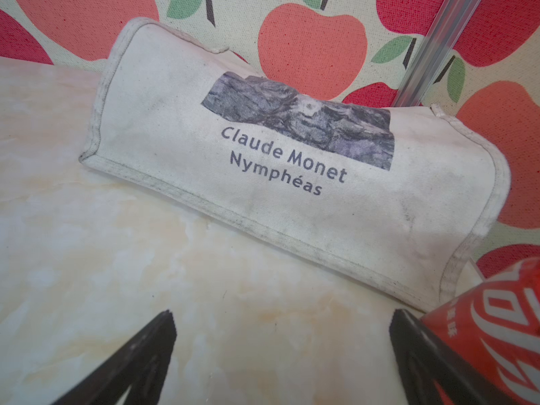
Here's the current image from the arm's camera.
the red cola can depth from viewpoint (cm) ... 9.2
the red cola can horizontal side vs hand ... right
